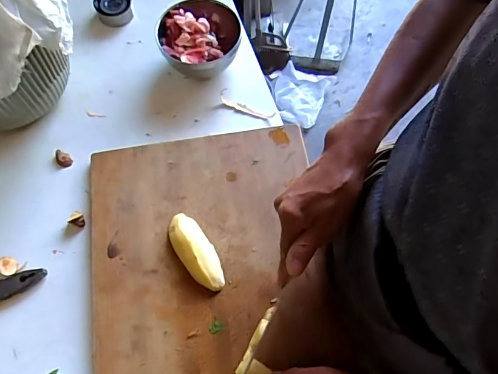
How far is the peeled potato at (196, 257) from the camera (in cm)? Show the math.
Endpoints: (172, 218), (221, 289)
Actual size ≈ 12.0 cm
Size in the image = √((221 - 172)² + (289 - 218)²) = 86 px
Focal length ≈ 400 px
Depth = focal length × actual size / size in the image = 400 × 12.0 / 86 = 55.8 cm
